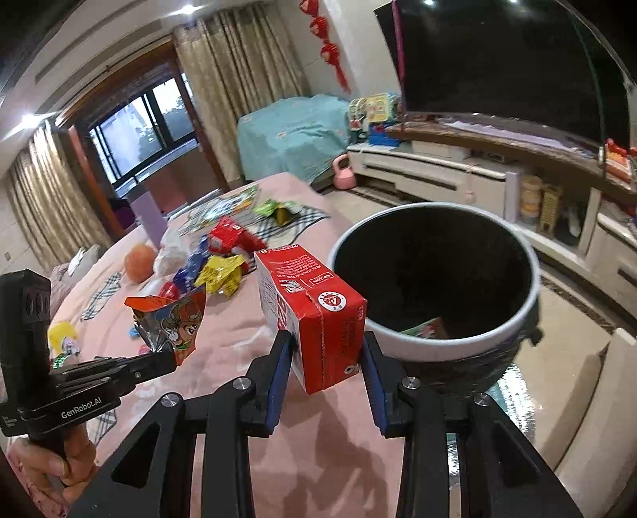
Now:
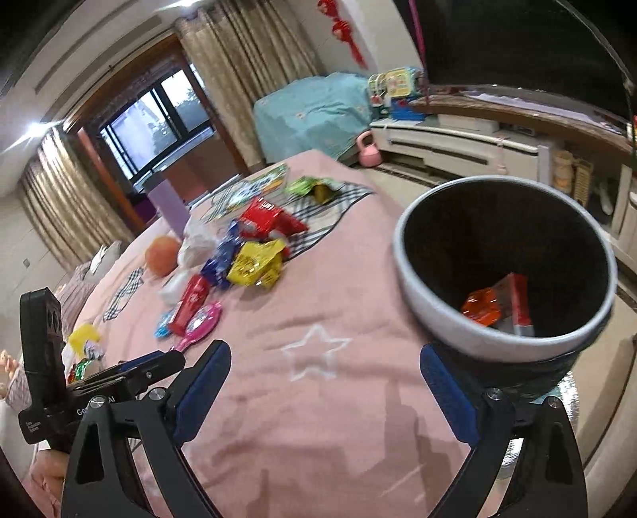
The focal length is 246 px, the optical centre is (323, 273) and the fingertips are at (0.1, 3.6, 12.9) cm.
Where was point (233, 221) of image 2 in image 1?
[203, 236]
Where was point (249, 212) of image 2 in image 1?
[217, 230]
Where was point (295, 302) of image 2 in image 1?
[248, 308]
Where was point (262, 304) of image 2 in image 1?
[222, 309]
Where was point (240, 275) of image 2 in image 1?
[204, 284]
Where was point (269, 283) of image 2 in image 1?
[229, 292]
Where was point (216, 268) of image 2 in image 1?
[186, 277]
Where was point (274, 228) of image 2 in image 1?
[236, 245]
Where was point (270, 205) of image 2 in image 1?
[235, 224]
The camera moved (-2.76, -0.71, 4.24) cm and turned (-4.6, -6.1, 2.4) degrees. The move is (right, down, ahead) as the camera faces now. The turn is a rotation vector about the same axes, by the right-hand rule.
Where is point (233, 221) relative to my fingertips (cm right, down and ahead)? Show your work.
In image 1: (203, 236)
Lens distortion: small
Without the rotation = (203, 236) rotated by (4.6, 6.1, -2.4) degrees = (231, 222)
Disparity in x = 231 - 233 = -2 px, too small to triangulate
Estimated depth ≈ 32.4 cm
Right of the camera ≈ -12.8 cm
Down from the camera ≈ -7.3 cm
From the fingertips = (right, down, depth) - fingertips = (-12.8, -7.3, 32.4) - (0.1, 3.6, 12.9) = (-12.9, -10.9, 19.5) cm
Between the fingers? no
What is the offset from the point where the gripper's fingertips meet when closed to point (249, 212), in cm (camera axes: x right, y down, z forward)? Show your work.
In image 1: (217, 230)
Lens distortion: small
Without the rotation = (217, 230) rotated by (4.6, 6.1, -2.4) degrees = (243, 215)
Disparity in x = 243 - 249 = -6 px, too small to triangulate
Estimated depth ≈ 28.0 cm
Right of the camera ≈ -8.9 cm
Down from the camera ≈ -7.4 cm
From the fingertips = (right, down, depth) - fingertips = (-8.9, -7.4, 28.0) - (0.1, 3.6, 12.9) = (-9.0, -11.0, 15.1) cm
Between the fingers? no
